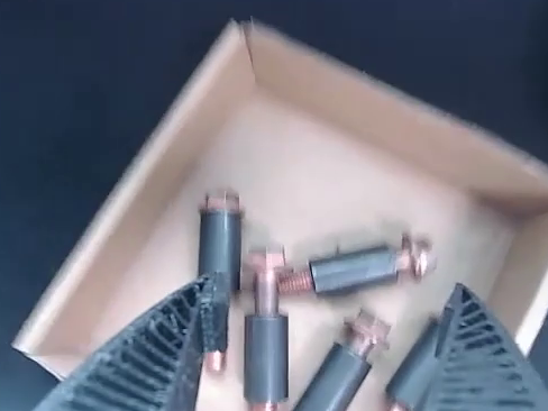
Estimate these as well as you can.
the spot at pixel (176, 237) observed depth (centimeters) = 22.4
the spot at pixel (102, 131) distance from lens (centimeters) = 23.6
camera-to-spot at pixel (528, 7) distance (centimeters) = 24.9
